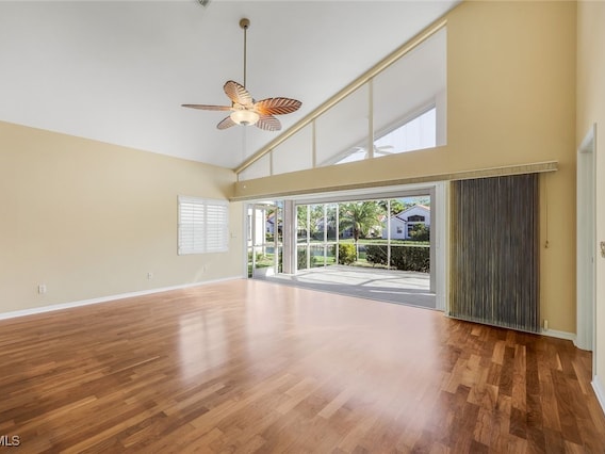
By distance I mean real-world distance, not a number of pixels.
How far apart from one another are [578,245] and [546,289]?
2.13ft

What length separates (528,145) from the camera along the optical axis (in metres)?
3.90

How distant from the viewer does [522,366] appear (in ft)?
9.84

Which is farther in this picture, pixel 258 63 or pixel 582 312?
pixel 258 63

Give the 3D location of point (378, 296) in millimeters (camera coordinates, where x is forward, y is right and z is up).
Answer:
(5822, 1442, -1341)

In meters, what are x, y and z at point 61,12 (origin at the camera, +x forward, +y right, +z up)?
(2.97, -2.50, 2.22)

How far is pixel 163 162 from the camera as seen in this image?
6.12 metres

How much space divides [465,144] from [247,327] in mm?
3936

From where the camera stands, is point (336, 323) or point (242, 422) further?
point (336, 323)

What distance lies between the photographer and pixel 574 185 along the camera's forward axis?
3693 mm

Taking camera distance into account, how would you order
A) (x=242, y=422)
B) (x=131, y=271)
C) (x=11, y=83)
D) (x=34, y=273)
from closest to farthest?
1. (x=242, y=422)
2. (x=11, y=83)
3. (x=34, y=273)
4. (x=131, y=271)

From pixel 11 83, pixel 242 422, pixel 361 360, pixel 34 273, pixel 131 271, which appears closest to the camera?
pixel 242 422

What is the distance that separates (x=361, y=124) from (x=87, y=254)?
5384 millimetres

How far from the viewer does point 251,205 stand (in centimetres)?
825

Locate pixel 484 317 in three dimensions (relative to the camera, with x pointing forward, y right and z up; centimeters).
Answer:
(427, 249, -124)

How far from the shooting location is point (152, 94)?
4.41 metres

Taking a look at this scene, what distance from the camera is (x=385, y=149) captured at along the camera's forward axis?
527 cm

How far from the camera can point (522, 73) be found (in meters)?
3.94

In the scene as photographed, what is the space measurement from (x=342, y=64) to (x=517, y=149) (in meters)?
2.81

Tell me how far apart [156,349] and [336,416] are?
214 cm

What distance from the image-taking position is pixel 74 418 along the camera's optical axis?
2.02 meters

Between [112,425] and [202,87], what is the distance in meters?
4.30
